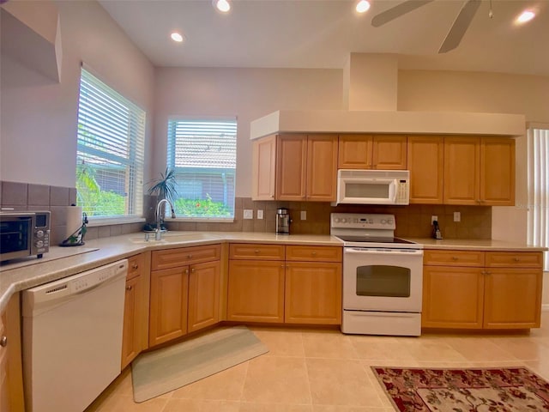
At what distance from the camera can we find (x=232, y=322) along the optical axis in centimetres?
249

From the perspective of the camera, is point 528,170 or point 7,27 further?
point 528,170

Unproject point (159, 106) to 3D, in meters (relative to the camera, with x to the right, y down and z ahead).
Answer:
(-1.51, -1.31, 3.13)

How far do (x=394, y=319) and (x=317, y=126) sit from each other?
7.05ft

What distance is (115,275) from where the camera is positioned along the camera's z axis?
1.46 metres

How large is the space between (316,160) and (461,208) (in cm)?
194

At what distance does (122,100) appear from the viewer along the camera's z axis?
8.38ft

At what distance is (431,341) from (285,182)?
7.05 ft

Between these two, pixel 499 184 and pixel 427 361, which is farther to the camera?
pixel 499 184

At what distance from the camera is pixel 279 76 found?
10.2 feet

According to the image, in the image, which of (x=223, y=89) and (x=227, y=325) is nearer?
(x=227, y=325)

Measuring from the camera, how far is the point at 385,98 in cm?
279

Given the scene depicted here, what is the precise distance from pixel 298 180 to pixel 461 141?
1.86 meters

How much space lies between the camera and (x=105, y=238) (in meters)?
2.28

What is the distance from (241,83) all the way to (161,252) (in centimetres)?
236

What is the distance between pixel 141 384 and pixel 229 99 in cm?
304

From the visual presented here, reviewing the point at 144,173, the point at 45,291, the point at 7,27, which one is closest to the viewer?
the point at 45,291

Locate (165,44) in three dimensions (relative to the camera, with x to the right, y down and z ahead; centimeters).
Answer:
(-124, -183, 269)

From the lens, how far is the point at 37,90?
1662mm

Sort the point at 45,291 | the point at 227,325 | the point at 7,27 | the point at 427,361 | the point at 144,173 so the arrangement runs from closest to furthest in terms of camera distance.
the point at 45,291 → the point at 7,27 → the point at 427,361 → the point at 227,325 → the point at 144,173

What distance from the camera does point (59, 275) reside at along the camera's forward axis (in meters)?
1.16

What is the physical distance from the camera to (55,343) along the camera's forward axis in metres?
1.12

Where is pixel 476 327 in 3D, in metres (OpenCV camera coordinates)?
(2.00, 1.20, 2.35)
